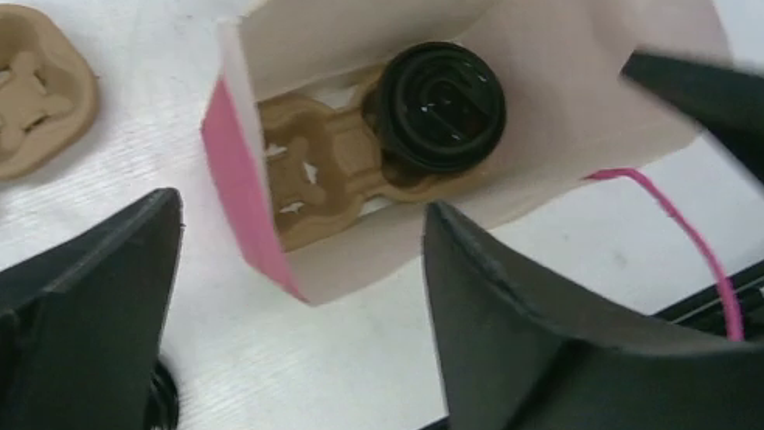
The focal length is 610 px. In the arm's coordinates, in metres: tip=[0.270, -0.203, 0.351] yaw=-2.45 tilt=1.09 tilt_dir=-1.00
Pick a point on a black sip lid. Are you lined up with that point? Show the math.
Black sip lid: at (441, 103)
Spot straight below the gripper: (219, 237)
Error right in the picture ≈ 0.133 m
Error up in the picture ≈ 0.087 m
Picture right, in the arm's axes = (cos(yaw), sin(yaw)) = (cos(-2.45), sin(-2.45)) = (-0.770, -0.638)
Picture up, in the arm's axes = (-sin(yaw), cos(yaw)) = (0.638, -0.770)
Move = error right * picture right + error up * picture up = 0.133 * (-0.770, -0.638) + 0.087 * (0.638, -0.770) = (-0.047, -0.152) m
New position = tip + move = (0.270, -0.203) + (-0.047, -0.152) = (0.223, -0.355) m
Length of the move = sqrt((-0.047)^2 + (-0.152)^2) = 0.159 m
Lined up (within 0.02 m)? 0.159 >= 0.02, so no
